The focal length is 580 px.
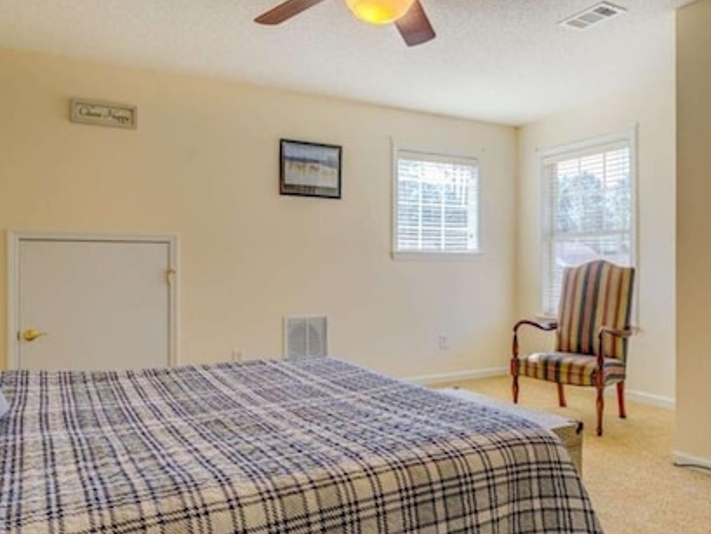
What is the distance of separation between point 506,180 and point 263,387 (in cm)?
395

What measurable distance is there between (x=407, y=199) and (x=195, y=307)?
6.49 feet

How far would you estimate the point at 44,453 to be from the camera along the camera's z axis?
4.29 ft

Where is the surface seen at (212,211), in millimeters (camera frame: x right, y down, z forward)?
(-986, -380, 4001)

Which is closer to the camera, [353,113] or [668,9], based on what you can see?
[668,9]

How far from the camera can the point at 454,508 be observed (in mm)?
1288

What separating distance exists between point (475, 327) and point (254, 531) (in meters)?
4.34

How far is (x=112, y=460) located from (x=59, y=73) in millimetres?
3091

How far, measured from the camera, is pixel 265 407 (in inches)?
68.7

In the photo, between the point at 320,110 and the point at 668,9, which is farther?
the point at 320,110

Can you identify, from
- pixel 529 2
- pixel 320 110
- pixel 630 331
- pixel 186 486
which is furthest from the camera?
pixel 320 110

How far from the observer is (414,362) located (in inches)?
191

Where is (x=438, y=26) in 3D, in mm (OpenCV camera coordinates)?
(442, -1272, 3147)

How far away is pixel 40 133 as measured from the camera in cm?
353

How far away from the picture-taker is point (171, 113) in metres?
3.88

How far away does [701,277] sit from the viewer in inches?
114

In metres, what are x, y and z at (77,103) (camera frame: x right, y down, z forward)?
(-1.72, -1.01, 3.61)

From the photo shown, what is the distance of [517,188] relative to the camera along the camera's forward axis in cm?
543

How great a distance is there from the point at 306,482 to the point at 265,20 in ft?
6.27

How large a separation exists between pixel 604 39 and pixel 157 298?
3129 millimetres

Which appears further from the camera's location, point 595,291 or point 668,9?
point 595,291

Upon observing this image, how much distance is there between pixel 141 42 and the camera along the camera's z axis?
3.33 meters

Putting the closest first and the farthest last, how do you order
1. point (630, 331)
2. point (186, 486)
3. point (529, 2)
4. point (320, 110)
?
point (186, 486), point (529, 2), point (630, 331), point (320, 110)
